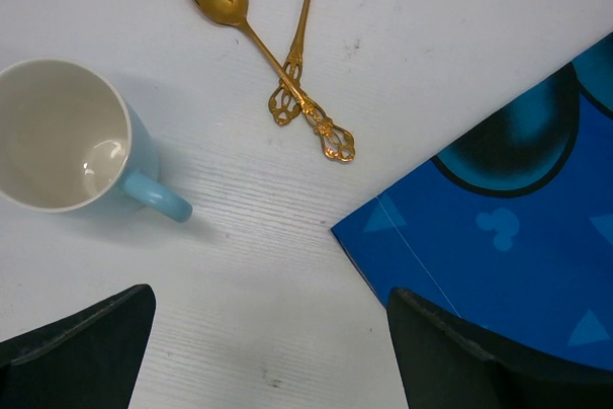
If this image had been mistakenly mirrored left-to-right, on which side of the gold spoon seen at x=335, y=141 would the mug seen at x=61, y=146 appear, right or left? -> right
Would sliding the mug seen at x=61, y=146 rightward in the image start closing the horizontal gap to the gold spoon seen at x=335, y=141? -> yes
